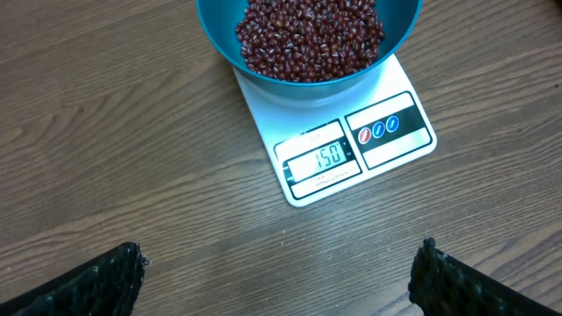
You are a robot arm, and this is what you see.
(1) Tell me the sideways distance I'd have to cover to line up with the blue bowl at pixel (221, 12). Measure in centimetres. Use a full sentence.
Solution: The lateral move that lines the hand up with the blue bowl at pixel (221, 12) is 5.1 centimetres left.
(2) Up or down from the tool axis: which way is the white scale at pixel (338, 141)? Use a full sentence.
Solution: In the end effector's frame, the vertical direction toward the white scale at pixel (338, 141) is down.
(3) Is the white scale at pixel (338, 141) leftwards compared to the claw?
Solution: No.
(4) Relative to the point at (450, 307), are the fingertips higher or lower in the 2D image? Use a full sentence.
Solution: In the 2D image, the fingertips appear higher than the point at (450, 307).
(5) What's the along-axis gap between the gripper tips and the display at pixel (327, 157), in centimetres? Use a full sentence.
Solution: The approach depth from the fingertips to the display at pixel (327, 157) is about 16.9 centimetres.
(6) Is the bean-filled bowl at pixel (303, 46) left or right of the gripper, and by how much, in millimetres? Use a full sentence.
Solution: With respect to the gripper tips, the lateral displacement of the bean-filled bowl at pixel (303, 46) is 19 millimetres right.
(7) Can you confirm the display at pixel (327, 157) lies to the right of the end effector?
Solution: Yes.
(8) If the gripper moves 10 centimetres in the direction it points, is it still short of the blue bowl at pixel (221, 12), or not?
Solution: Yes.
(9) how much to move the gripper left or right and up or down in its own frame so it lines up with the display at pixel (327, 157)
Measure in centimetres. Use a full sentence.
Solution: The sideways and vertical offset from the gripper's axis to the display at pixel (327, 157) is 4.2 centimetres right and 4.4 centimetres down.
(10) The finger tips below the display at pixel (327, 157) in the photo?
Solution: Yes.
